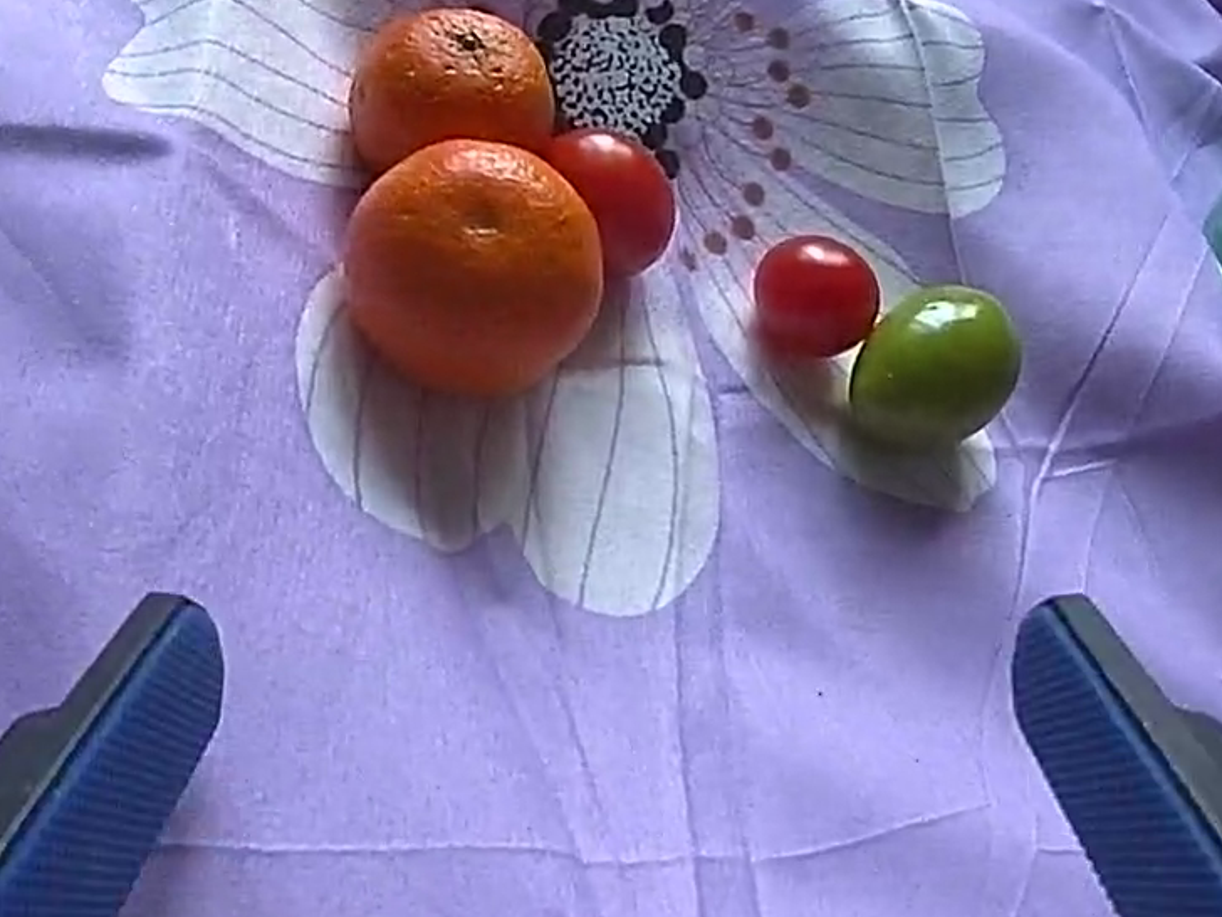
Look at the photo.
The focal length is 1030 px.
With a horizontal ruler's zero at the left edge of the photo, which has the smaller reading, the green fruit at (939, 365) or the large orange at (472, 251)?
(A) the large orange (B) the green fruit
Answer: (A)
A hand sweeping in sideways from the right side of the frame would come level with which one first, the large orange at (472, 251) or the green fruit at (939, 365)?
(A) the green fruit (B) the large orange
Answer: (A)
